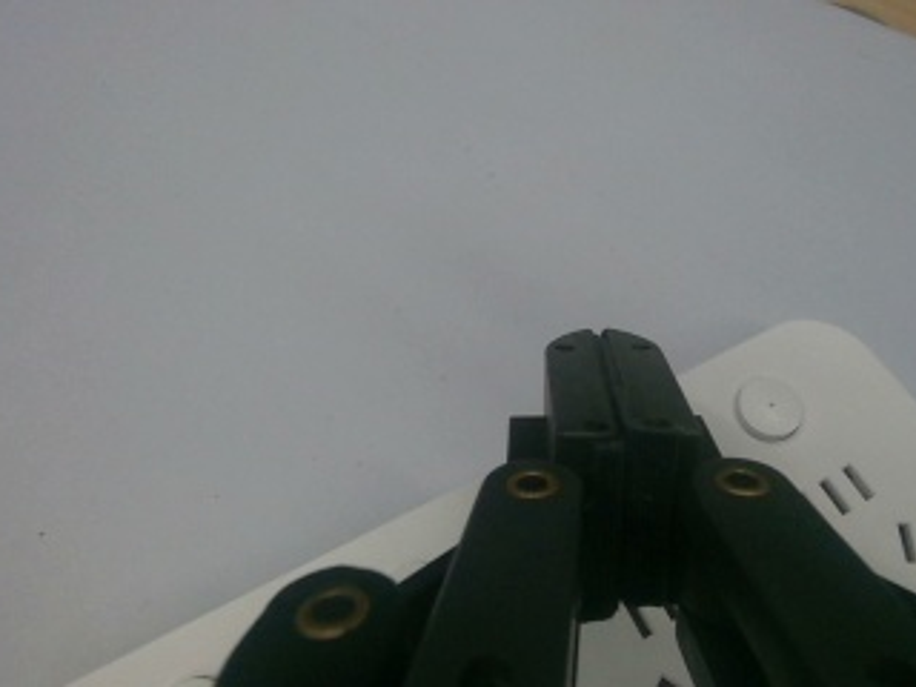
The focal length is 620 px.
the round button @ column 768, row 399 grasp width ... 1.5 centimetres
